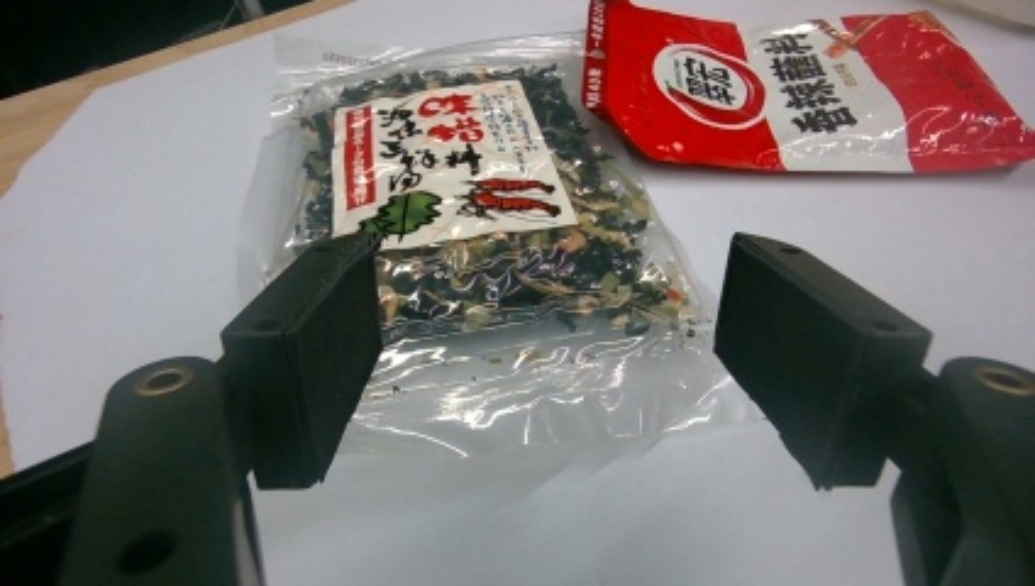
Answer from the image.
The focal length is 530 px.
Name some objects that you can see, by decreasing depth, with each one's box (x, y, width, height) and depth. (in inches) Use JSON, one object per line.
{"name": "red and white packet", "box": [583, 0, 452, 173], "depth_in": 10.6}
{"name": "clear plastic food bag", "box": [242, 34, 507, 420], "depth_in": 7.8}

